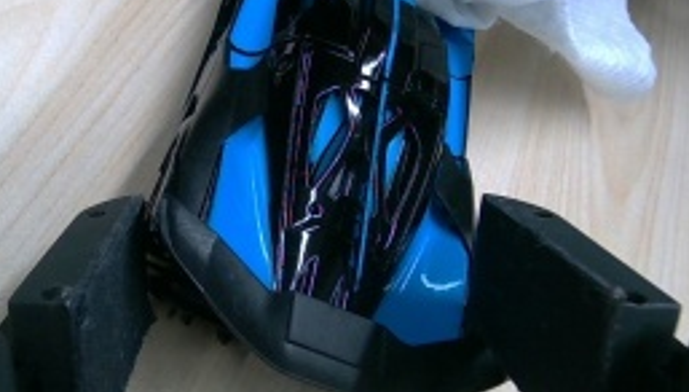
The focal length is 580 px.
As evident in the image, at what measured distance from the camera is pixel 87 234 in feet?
0.25

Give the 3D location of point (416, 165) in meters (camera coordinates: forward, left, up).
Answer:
(0.101, -0.012, 0.005)

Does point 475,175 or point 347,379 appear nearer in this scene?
point 347,379

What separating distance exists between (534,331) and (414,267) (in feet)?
0.07

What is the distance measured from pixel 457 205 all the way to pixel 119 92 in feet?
0.27

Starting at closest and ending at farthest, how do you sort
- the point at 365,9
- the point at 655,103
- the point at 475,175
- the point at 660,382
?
1. the point at 660,382
2. the point at 365,9
3. the point at 475,175
4. the point at 655,103

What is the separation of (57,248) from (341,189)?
0.142 ft

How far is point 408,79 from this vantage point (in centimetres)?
10.5

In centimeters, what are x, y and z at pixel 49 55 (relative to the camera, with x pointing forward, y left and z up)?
(12.8, 6.9, 3.3)

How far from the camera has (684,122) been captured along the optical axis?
23.5cm

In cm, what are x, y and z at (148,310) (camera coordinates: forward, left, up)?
(9.1, 3.2, -1.9)

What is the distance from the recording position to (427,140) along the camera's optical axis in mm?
104

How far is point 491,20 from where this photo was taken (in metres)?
0.14

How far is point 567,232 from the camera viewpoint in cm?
8.5

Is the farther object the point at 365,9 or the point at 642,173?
the point at 642,173

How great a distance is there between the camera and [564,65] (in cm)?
21.9

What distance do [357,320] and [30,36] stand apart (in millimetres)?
104

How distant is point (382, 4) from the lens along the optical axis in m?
0.11

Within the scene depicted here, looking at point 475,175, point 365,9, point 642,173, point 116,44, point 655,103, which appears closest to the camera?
point 365,9

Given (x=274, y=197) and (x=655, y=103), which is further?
(x=655, y=103)

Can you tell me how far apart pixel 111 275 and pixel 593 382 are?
60 millimetres

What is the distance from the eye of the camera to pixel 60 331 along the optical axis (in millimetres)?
60

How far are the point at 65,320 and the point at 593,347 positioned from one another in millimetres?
61
